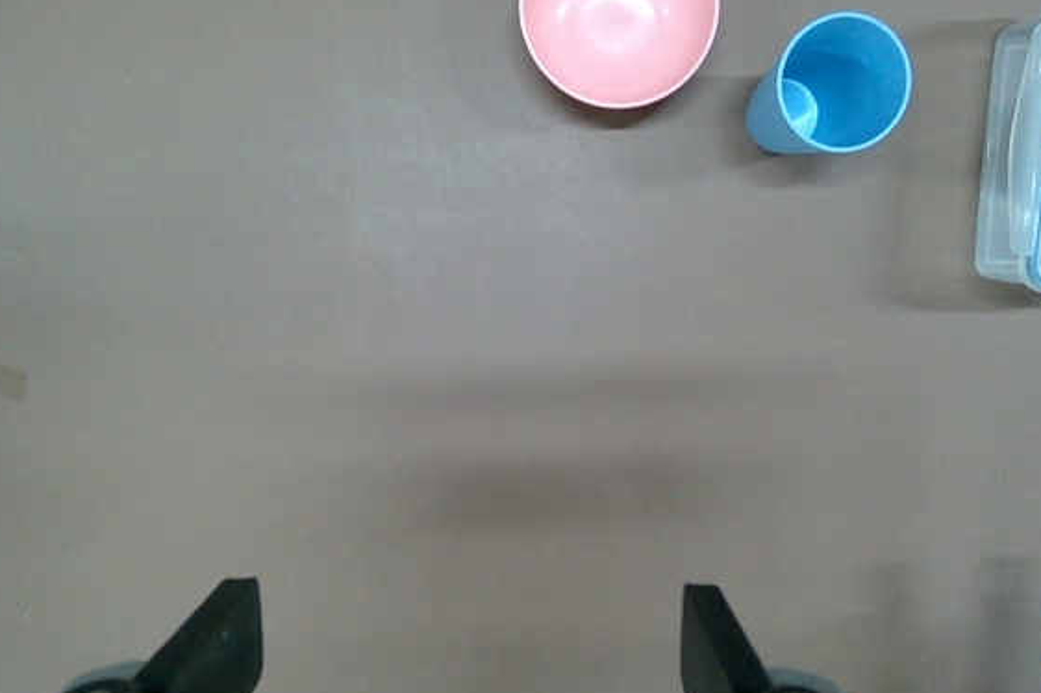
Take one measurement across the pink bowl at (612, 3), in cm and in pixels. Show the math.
Real size ~ 13.5 cm
Edge pixels: (519, 3), (717, 3)
Size in pixels = 717 - 519 = 198 px
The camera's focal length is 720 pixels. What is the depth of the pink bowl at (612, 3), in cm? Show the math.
Depth = focal length * real size / size in pixels = 720 * 13.5 / 198 = 49.1 cm
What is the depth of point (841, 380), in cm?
56.9
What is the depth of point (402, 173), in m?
0.55
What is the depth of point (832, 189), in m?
0.55
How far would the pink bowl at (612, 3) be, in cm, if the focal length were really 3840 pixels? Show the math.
Depth = focal length * real size / size in pixels = 3840 * 13.5 / 198 = 261.8 cm
